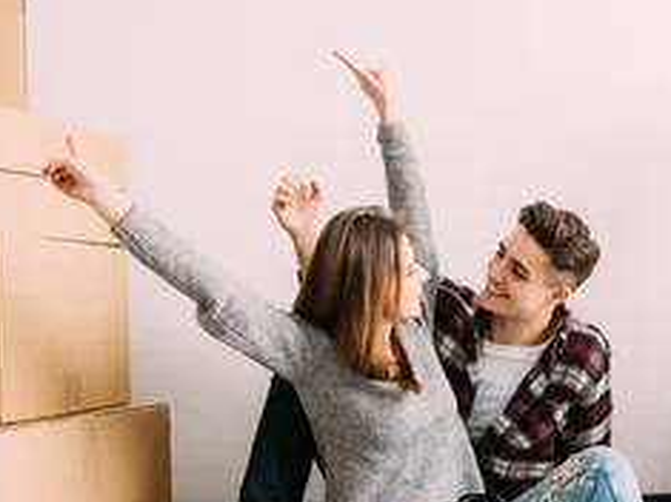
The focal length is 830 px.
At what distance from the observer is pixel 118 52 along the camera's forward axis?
193 cm

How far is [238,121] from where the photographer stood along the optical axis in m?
1.90

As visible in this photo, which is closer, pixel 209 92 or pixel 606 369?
pixel 606 369

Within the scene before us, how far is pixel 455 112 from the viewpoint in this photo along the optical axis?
1864 millimetres

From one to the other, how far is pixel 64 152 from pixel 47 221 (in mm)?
120

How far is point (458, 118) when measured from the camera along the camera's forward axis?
6.11 feet

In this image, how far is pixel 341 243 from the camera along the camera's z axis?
119cm

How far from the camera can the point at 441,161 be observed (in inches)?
73.3

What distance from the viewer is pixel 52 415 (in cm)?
135

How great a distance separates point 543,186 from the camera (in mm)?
1846

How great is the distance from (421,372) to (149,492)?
0.58 metres

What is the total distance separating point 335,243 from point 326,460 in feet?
1.07

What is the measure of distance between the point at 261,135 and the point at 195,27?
0.91 feet

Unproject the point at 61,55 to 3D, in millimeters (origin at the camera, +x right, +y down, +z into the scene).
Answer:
(-595, -424, 1941)

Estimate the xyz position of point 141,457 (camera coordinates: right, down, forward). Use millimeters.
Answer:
(-335, 366, 1460)

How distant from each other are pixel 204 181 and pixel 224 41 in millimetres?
312

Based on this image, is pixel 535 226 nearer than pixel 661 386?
Yes

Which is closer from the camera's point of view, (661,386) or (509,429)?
(509,429)

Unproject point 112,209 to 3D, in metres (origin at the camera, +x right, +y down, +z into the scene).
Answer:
(-0.30, -0.05, 1.17)

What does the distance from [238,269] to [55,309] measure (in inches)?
22.8

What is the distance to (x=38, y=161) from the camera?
4.49 ft
